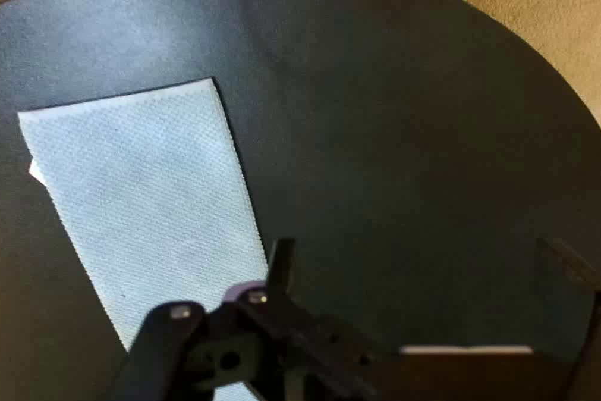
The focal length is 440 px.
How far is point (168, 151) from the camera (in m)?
0.408
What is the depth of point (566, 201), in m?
0.542
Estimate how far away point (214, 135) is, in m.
0.411
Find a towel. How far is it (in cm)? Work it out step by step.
Location: (134, 153)
Opposite edges: (68, 233), (236, 156)
Size in the image = √((236 - 68)² + (233 - 156)²) = 185 px
Physical size ≈ 17.6 cm
Depth = focal length × physical size / size in the image = 440 × 17.6 / 185 = 41.9 cm
